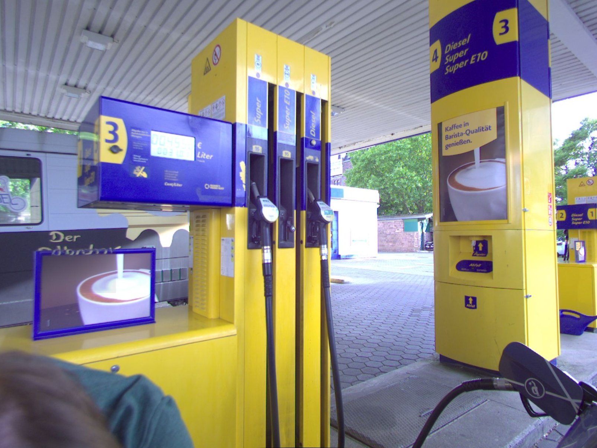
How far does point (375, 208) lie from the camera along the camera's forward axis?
2558 cm

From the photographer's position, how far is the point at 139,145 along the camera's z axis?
1.21 metres

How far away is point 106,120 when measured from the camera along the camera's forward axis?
1308 mm

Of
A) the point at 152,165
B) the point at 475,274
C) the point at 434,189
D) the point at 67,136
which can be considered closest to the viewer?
the point at 152,165

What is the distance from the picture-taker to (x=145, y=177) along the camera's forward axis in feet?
4.63

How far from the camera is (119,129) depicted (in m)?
1.36

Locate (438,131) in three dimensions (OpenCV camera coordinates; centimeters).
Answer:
(143, -91, 376)

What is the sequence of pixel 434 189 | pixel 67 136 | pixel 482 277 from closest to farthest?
pixel 434 189, pixel 67 136, pixel 482 277

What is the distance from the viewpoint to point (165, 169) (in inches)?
58.1

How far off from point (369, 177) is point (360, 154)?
184 inches

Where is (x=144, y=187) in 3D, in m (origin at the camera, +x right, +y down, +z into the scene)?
(-0.57, -0.13, 1.38)

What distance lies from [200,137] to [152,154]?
0.23m

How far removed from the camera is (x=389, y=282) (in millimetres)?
11380

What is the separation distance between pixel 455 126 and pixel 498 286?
8812 mm

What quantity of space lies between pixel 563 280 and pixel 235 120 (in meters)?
5.64

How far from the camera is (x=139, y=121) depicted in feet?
3.97

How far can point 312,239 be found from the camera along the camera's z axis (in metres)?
11.1

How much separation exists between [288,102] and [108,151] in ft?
2.54

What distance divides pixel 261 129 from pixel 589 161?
2688 centimetres

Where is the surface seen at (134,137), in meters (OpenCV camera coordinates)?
(-0.61, -0.31, 1.40)

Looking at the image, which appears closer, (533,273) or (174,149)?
(174,149)

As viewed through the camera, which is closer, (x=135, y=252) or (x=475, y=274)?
(x=135, y=252)

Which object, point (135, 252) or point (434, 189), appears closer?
point (434, 189)
